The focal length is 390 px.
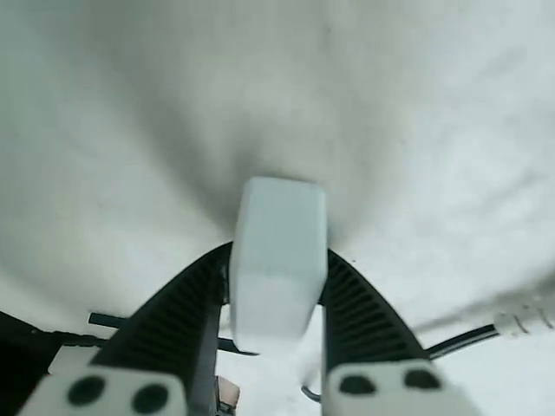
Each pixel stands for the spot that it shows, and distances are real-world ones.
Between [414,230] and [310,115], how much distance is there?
4.4 cm

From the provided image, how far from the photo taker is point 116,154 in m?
0.111

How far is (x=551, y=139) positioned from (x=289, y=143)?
5.4 centimetres

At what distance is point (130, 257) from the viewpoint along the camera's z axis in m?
0.151

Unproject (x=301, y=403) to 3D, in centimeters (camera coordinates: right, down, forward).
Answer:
(1.6, 11.7, 23.0)

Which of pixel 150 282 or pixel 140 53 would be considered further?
pixel 150 282

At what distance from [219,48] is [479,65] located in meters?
0.049

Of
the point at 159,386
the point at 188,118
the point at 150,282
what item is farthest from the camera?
the point at 150,282

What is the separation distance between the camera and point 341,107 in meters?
0.084

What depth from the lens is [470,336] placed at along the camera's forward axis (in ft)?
0.431

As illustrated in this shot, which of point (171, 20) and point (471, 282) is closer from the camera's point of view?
point (171, 20)

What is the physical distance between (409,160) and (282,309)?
2.04 inches

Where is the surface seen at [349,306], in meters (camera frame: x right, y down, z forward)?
(0.019, 0.026, 0.097)

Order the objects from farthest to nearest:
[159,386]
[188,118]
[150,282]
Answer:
[150,282] > [188,118] > [159,386]

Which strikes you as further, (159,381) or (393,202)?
(393,202)

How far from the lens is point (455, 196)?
0.307ft

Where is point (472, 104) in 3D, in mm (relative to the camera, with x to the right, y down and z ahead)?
(39, -19, 77)

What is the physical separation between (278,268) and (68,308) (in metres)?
0.158

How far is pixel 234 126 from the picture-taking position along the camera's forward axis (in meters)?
0.094

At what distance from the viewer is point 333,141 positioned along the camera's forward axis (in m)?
0.090

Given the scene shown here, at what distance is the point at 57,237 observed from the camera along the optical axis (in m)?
0.153

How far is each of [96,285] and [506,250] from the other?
0.524 feet

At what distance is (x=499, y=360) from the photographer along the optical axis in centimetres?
14.3
